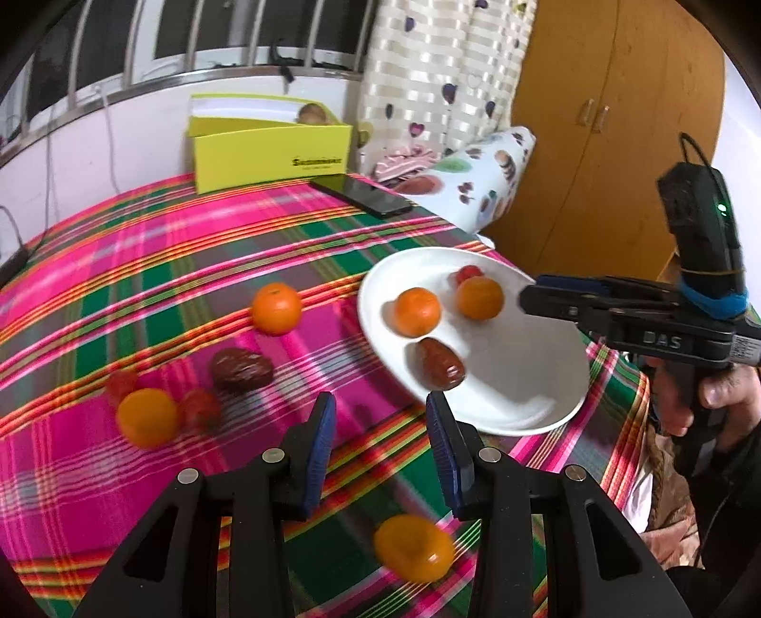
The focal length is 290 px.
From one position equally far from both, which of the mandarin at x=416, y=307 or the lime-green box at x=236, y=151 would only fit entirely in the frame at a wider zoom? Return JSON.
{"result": "the lime-green box"}
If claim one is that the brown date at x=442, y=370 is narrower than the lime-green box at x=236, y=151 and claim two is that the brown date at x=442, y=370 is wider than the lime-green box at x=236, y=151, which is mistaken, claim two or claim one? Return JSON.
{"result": "claim two"}
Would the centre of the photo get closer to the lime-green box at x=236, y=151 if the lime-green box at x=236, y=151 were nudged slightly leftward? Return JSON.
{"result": "no"}
